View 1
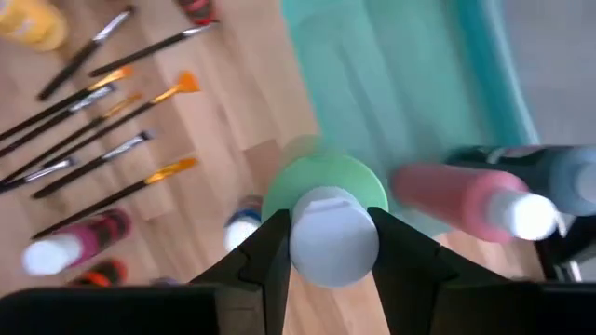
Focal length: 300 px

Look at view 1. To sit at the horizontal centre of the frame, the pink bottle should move left.
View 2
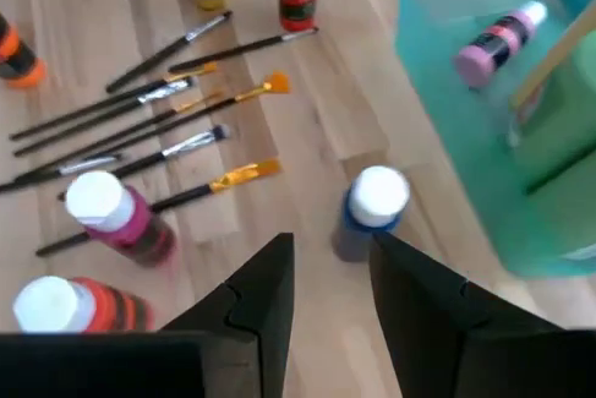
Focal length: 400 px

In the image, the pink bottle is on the left.
